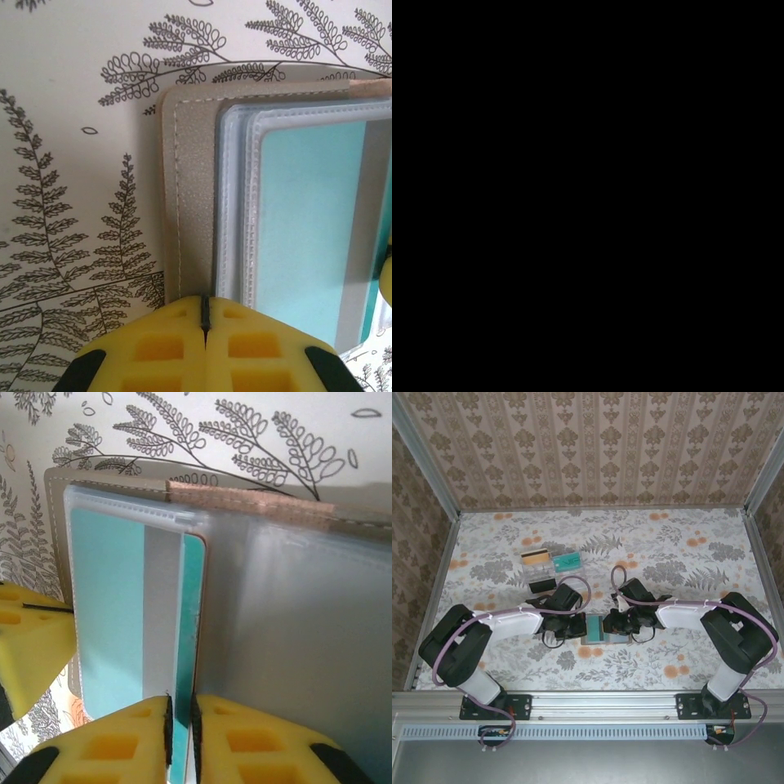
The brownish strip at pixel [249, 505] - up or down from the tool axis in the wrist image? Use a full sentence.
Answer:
To point straight at the brownish strip at pixel [249, 505], the robot's hand shifts in its camera picture up.
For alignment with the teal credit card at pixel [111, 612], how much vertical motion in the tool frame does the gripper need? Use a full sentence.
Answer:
Viewed through the wrist-mounted camera, the teal credit card at pixel [111, 612] is displaced vertically from the gripper's boresight by 0.020 m up.
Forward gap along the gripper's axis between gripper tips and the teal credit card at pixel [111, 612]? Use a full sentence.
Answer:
The forward offset of the teal credit card at pixel [111, 612] from the gripper's fingertips along the gripper's axis is 0.023 m.
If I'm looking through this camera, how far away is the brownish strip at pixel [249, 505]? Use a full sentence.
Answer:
The brownish strip at pixel [249, 505] is at a depth of 0.077 m.
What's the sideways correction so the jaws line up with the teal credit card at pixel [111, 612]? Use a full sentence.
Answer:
The off-center distance of the teal credit card at pixel [111, 612] from the gripper centerline is 0.023 m to the left.
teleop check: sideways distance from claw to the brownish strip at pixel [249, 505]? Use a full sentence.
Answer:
Measured sideways from the fingers, the position of the brownish strip at pixel [249, 505] is 0.016 m to the right.
